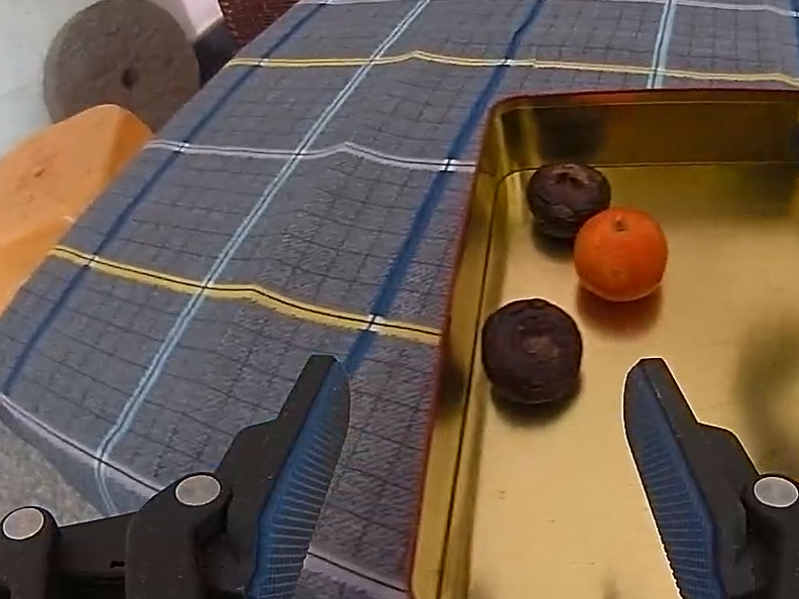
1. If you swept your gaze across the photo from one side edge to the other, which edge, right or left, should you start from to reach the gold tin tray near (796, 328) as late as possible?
left
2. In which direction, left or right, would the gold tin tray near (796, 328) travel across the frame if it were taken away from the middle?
right
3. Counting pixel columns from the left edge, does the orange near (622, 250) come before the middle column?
no
